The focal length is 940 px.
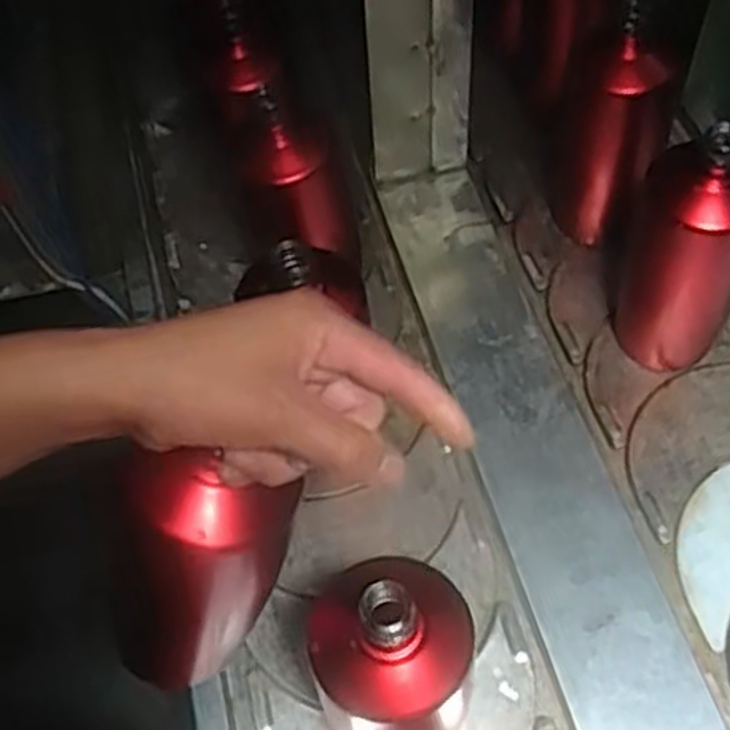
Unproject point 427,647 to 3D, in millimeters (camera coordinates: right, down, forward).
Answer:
(30, 132, 442)

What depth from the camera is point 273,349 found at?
35.7 cm

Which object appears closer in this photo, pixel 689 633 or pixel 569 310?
pixel 689 633

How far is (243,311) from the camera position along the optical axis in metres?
0.363

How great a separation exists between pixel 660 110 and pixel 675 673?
1.251 ft

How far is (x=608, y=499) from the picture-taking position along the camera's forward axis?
2.114 feet

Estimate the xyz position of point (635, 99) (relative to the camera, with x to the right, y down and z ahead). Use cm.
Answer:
(19.0, -18.6, 65.1)

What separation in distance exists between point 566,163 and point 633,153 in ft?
0.291

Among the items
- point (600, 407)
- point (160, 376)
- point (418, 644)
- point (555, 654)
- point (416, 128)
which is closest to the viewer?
point (160, 376)

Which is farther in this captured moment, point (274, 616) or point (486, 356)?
point (486, 356)

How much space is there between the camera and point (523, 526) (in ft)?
2.100

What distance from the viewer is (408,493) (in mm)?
673

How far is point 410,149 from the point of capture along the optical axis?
0.788 metres

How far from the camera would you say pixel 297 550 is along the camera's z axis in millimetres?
655

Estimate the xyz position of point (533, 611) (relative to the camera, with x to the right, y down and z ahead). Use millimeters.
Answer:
(110, 160, 614)

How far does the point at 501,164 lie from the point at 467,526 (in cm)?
34.7

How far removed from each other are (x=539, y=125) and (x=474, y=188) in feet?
0.271

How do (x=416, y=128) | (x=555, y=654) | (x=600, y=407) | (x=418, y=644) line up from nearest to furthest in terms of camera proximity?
1. (x=418, y=644)
2. (x=555, y=654)
3. (x=600, y=407)
4. (x=416, y=128)

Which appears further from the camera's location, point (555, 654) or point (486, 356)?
point (486, 356)

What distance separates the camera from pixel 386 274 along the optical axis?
0.760 metres

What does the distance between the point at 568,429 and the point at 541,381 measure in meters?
0.045

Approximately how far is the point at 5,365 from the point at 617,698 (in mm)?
421

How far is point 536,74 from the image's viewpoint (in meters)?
0.808
